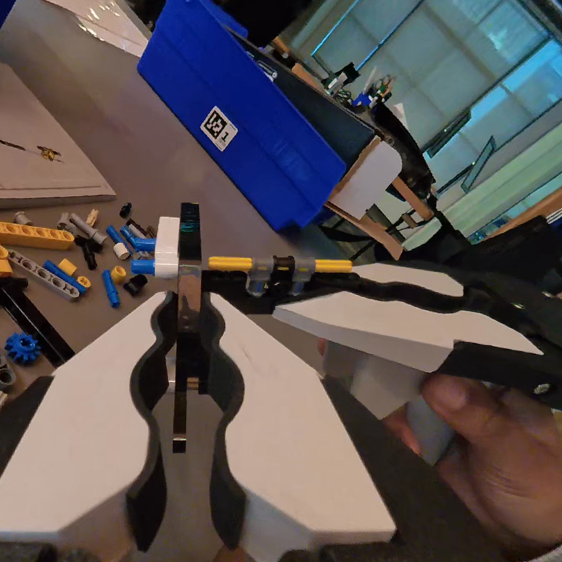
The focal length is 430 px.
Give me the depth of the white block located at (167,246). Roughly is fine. 6 in.
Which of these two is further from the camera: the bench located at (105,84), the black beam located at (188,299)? The bench.
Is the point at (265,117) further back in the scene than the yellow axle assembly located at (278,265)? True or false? True.
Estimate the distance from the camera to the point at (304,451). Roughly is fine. 3 in.
